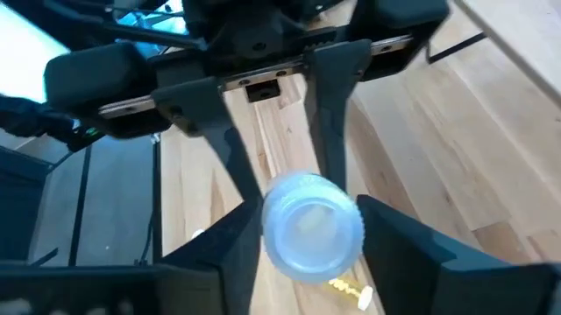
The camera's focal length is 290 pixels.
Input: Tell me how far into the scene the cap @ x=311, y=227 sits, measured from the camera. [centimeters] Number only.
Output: 10
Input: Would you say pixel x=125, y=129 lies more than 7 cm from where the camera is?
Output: Yes.
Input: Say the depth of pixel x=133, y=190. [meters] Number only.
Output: 1.78
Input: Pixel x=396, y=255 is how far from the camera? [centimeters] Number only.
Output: 7
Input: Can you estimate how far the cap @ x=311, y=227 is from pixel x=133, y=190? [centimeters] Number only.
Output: 195
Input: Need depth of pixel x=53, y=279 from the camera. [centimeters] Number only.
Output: 4
